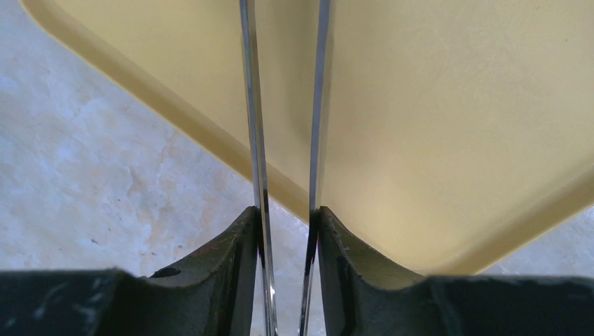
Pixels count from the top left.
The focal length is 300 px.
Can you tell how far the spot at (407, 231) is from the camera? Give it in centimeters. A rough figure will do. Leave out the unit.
19
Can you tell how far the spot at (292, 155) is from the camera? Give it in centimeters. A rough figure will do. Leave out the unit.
18
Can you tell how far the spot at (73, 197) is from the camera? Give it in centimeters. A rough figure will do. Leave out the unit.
24
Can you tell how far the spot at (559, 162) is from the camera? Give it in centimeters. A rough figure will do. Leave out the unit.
15
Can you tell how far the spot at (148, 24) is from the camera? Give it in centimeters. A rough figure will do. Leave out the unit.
16
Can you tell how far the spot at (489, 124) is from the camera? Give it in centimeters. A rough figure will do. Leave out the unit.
15
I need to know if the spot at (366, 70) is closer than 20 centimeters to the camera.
yes
